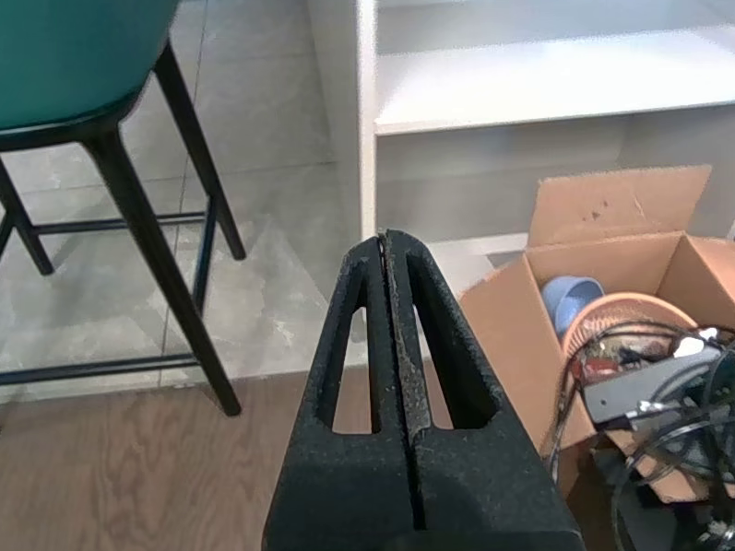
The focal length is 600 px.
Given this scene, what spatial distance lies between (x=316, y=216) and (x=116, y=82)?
724 millimetres

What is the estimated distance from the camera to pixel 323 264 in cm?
117.6

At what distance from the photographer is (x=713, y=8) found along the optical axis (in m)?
0.89

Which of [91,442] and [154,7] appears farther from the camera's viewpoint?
[91,442]

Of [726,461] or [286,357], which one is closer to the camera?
[726,461]

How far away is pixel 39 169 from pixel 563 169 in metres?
1.22

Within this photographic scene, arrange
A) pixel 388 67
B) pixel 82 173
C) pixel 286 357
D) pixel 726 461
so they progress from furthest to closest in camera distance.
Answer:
pixel 82 173 > pixel 286 357 > pixel 388 67 > pixel 726 461

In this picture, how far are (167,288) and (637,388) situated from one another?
599 mm

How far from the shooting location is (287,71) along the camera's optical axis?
172.6 cm

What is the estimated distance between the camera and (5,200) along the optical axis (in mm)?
995

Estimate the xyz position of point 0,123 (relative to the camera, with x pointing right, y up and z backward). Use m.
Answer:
(-0.343, 0.142, -0.536)

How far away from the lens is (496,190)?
114.9 centimetres

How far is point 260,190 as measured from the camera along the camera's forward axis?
1.34 metres

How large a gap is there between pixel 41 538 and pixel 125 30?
69.4cm

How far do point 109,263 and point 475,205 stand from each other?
0.73m

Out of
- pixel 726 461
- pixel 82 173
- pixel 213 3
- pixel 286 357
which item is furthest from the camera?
pixel 213 3

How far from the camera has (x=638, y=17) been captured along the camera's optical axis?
88.1 centimetres

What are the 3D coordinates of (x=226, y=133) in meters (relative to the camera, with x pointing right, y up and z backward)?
(-0.362, 0.365, -1.510)

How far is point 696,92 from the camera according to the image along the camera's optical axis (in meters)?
0.74

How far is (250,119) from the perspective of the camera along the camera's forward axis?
1557mm

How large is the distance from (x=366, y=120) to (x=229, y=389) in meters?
0.47

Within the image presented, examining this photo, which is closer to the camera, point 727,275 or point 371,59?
point 371,59

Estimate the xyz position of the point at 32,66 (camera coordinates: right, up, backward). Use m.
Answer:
(-0.291, 0.181, -0.500)
